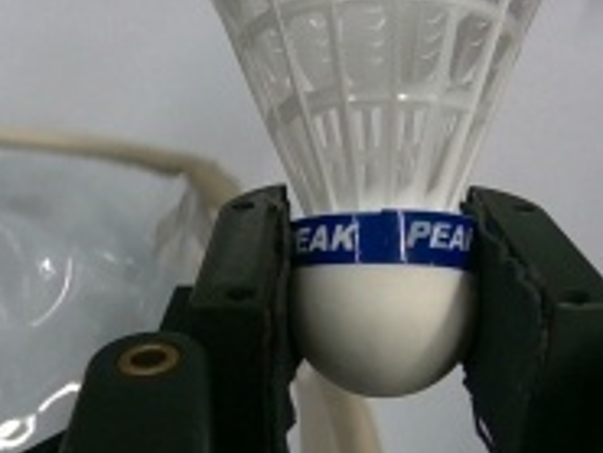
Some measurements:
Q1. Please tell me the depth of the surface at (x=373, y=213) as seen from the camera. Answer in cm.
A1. roughly 8.9 cm

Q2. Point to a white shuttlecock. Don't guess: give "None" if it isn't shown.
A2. (x=379, y=79)

